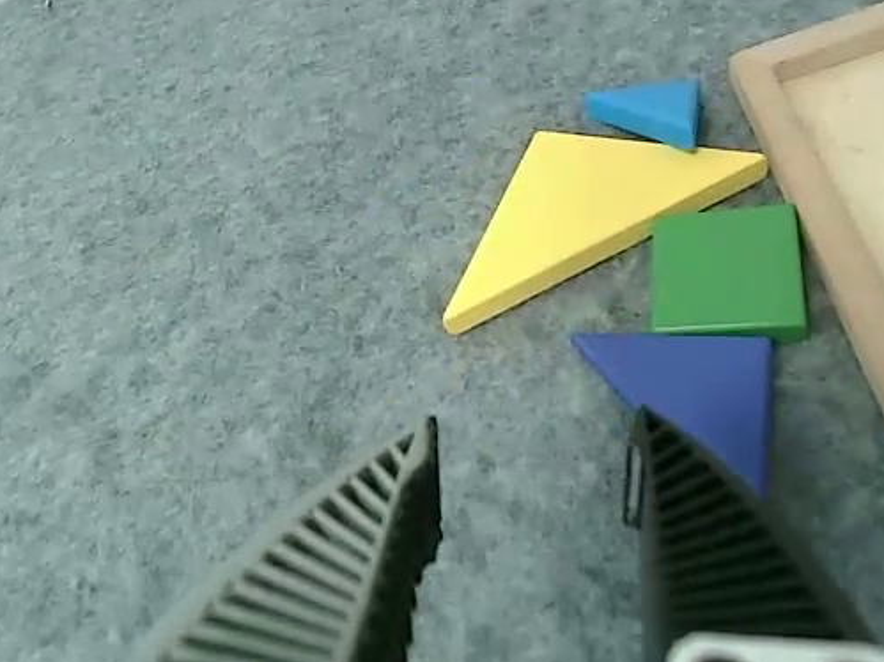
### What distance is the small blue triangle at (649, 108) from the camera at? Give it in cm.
Looks like 21.2 cm.

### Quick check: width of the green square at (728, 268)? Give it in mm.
The green square at (728, 268): about 34 mm.

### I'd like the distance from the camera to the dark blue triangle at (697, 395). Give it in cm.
I'd estimate 16.6 cm.

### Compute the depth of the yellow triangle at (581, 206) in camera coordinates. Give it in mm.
The yellow triangle at (581, 206) sits about 207 mm away.

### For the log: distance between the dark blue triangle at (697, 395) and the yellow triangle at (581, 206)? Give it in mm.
Just about 64 mm.

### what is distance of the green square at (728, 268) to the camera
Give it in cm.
The green square at (728, 268) sits about 18.3 cm away.

